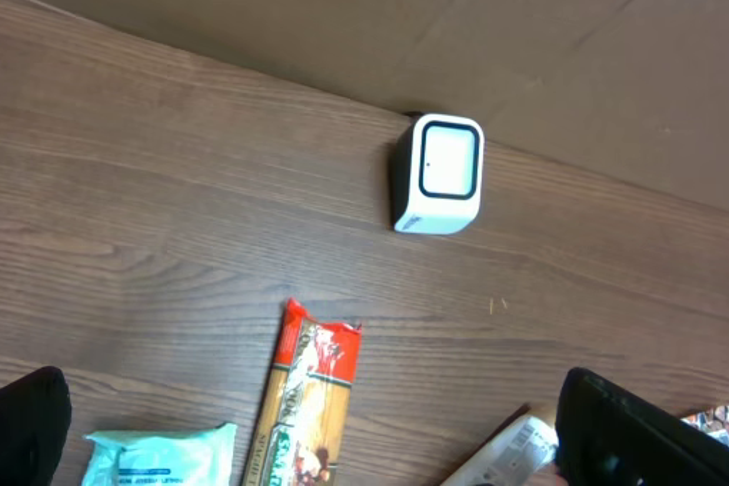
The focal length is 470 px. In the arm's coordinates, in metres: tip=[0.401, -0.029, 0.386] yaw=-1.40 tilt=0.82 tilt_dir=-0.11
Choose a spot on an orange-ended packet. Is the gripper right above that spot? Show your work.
Orange-ended packet: pixel (293, 456)
Spot straight below the gripper: (193, 385)
Offset right in the picture ≈ 0.093 m
Offset up in the picture ≈ -0.063 m
Picture right, in the arm's axes = (cos(yaw), sin(yaw)) = (cos(-1.40), sin(-1.40)) = (0.170, -0.985)
Picture up, in the arm's axes = (-sin(yaw), cos(yaw)) = (0.985, 0.170)
Move = offset right × picture right + offset up × picture up = 0.093 × (0.170, -0.985) + (-0.063) × (0.985, 0.170) = (-0.046, -0.102) m
Target = tip + move = (0.401, -0.029) + (-0.046, -0.102) = (0.355, -0.131) m
Length of the move = √((-0.046)² + (-0.102)²) = 0.112 m
Lined up (within 0.02 m)? 0.112 ≥ 0.02, so no
